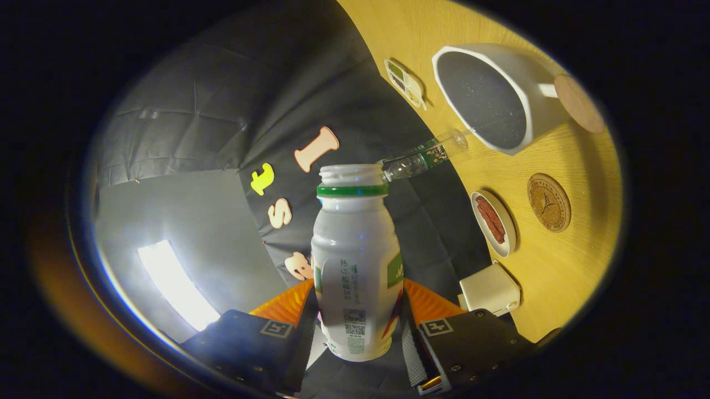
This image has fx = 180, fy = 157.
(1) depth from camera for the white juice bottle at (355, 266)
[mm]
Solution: 82 millimetres
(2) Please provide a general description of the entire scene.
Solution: A gripper with orange and black parts holds a white bottle with an open top and a green ring around its neck, in front of a surface partly covered by black cloth. Several colourful letter-shaped pieces lie on the cloth, and a clear bottle is visible behind the white one. On the light wooden surface to the right are a white container with a dark interior, a small oval dish with reddish contents and a round brown coaster-like disc.
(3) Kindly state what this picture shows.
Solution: The picture shows a wide-angle view of a gripper holding a white bottle near a wooden surface and black cloth with various small objects on them.
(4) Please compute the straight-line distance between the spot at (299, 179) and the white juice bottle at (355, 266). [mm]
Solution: 958 millimetres
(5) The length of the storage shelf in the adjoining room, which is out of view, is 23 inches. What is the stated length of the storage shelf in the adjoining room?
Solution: It is 23 inches.
